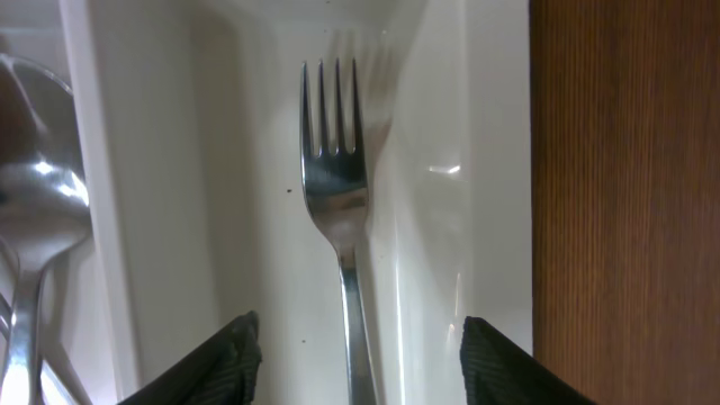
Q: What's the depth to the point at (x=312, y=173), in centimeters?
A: 14.1 cm
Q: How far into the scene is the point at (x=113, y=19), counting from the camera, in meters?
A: 0.099 m
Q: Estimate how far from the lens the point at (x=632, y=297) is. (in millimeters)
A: 189 mm
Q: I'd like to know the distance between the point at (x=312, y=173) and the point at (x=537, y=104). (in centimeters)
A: 11.0 cm
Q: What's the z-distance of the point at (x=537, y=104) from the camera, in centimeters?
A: 16.9 cm
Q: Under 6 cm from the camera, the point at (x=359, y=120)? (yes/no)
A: No
